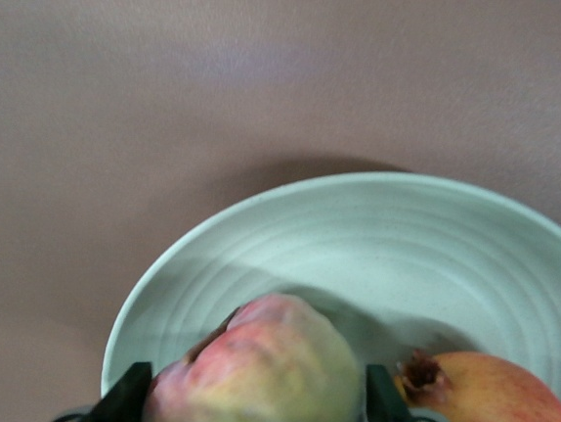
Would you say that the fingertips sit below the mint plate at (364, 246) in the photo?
Yes.
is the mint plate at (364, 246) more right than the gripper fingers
Yes
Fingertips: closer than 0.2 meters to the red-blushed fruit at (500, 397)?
Yes
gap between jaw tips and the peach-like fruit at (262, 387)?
4.8 centimeters away.
